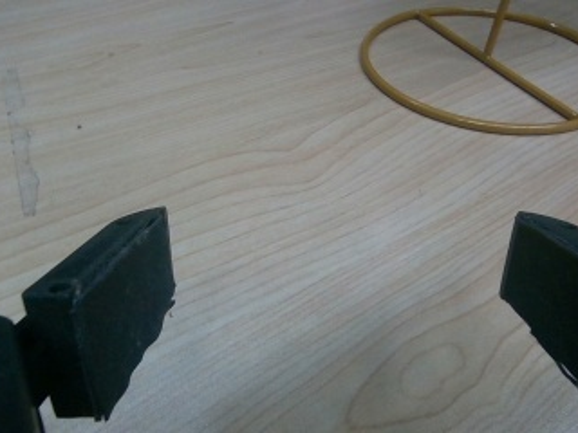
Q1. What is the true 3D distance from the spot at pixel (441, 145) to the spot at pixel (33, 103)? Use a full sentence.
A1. From the spot at pixel (441, 145) to the spot at pixel (33, 103) it is 0.245m.

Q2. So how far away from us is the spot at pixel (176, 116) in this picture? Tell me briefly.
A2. The depth of the spot at pixel (176, 116) is 0.231m.

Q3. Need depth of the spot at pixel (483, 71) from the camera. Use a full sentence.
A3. Judging by eye, the spot at pixel (483, 71) is 0.248m from the camera.

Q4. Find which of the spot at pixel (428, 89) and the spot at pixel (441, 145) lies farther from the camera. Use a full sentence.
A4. Looking at the spot at pixel (428, 89) and the spot at pixel (441, 145), the one further back is the spot at pixel (428, 89).

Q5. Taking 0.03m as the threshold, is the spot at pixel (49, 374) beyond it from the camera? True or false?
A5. True

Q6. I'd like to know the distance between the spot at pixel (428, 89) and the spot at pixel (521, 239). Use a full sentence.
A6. The spot at pixel (428, 89) and the spot at pixel (521, 239) sit about 0.174m from each other.

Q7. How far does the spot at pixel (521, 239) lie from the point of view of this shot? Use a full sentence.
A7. The camera is separated from the spot at pixel (521, 239) by 0.087m.

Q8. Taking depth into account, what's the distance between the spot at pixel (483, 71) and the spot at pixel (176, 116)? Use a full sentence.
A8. The real-world distance between the spot at pixel (483, 71) and the spot at pixel (176, 116) is approximately 0.195m.

